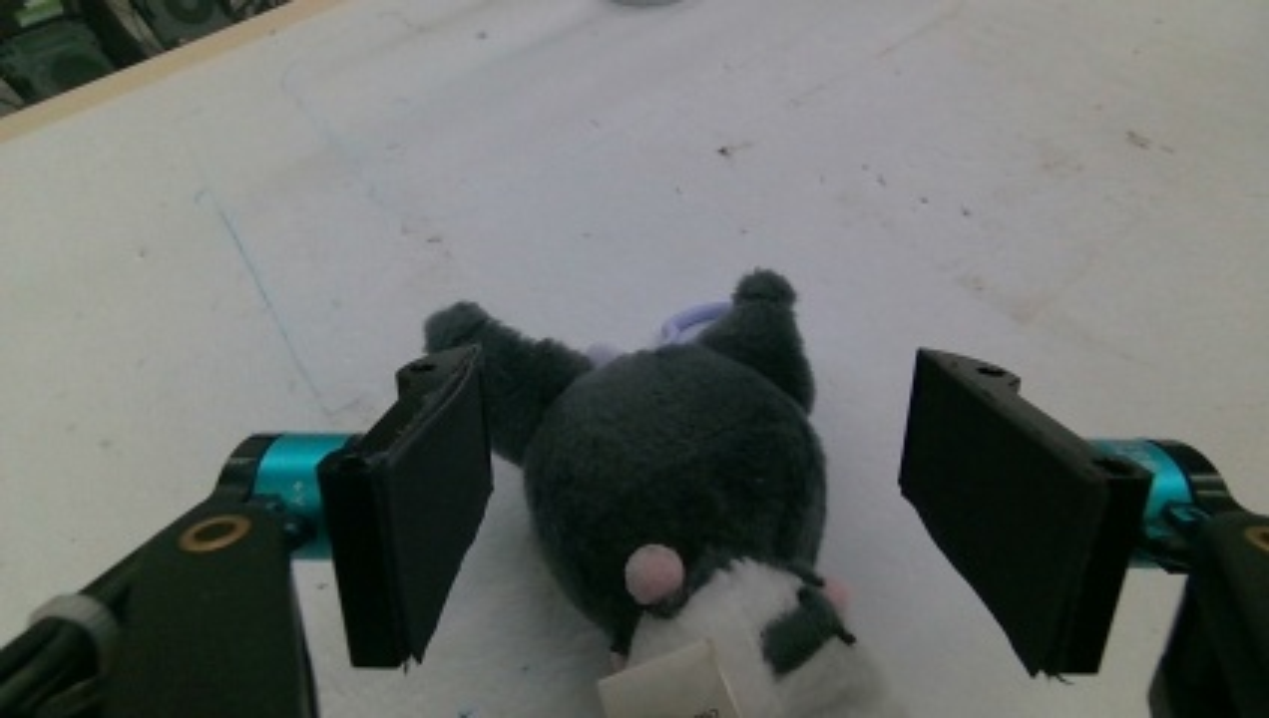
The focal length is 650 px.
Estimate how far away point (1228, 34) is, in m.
0.26
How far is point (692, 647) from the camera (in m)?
0.10
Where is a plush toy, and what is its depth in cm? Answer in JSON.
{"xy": [659, 441], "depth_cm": 12.2}
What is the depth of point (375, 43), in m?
0.33
